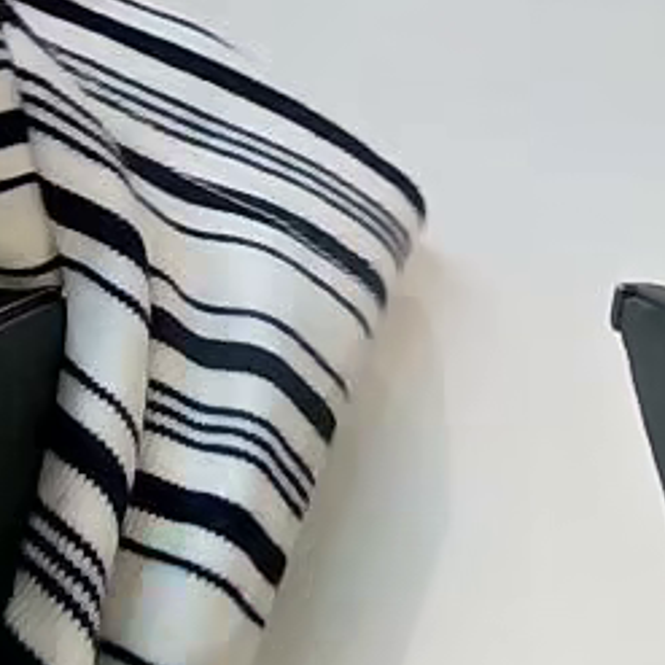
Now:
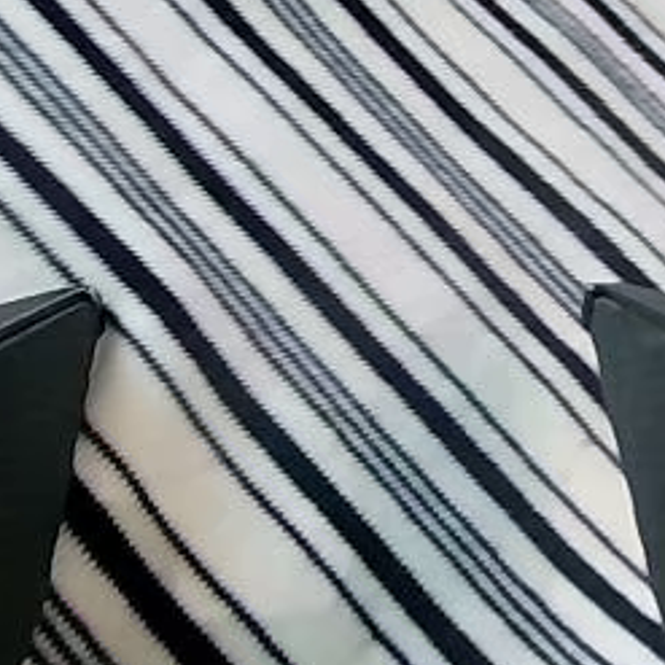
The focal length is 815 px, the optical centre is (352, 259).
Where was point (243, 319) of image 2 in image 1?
moved
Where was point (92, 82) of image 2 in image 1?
moved
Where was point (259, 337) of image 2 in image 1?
moved
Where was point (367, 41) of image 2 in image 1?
moved
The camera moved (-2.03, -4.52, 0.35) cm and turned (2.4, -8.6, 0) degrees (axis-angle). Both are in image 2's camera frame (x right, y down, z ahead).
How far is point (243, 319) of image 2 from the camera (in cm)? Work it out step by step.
Match in image 1: it moved, so can't triangulate
Depth ≈ 10.7 cm
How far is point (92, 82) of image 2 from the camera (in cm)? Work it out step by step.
Match in image 1: it moved, so can't triangulate
Depth ≈ 11.2 cm
